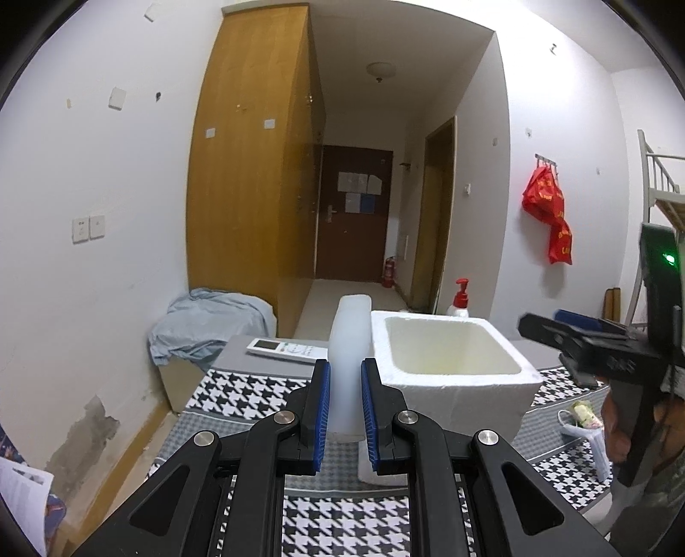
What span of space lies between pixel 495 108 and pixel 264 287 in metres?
1.881

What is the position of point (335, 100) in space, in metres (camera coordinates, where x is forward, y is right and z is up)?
(2.779, -0.130, 2.615)

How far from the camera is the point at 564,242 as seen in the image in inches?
46.98

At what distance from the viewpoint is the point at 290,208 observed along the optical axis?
5.507 feet

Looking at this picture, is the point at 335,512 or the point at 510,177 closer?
the point at 335,512

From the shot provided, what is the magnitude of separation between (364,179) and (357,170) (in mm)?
170

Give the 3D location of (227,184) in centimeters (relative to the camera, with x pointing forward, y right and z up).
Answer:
(126.7, -64.9, 63.0)

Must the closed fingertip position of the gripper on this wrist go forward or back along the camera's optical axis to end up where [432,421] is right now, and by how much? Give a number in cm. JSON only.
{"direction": "back", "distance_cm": 5.7}

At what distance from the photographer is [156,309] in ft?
3.613

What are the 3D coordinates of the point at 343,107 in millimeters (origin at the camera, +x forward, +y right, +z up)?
(3032, -12, 2701)

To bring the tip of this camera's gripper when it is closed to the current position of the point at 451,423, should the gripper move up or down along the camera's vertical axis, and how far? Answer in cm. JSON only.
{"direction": "down", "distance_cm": 8.3}

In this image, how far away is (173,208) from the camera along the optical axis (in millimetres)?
1154

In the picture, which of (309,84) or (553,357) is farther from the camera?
(309,84)

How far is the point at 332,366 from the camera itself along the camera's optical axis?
0.403ft

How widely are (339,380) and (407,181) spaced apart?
3702 millimetres

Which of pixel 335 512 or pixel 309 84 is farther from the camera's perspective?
pixel 309 84

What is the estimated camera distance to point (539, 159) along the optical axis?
1124 mm

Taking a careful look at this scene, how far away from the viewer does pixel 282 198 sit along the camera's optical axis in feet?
4.530

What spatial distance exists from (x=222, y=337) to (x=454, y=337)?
97.5cm

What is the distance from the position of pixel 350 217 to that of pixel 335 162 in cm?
86.4

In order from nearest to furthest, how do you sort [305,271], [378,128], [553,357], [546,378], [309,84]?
1. [546,378]
2. [553,357]
3. [309,84]
4. [305,271]
5. [378,128]

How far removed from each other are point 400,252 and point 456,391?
3.598 m

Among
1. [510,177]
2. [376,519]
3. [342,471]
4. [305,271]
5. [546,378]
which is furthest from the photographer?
[305,271]

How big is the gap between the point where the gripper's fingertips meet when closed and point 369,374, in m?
0.027

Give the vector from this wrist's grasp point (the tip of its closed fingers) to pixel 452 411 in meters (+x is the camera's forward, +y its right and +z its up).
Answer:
(0.080, 0.098, -0.069)

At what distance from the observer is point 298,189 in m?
1.869

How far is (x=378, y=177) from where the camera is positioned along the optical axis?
141.70 inches
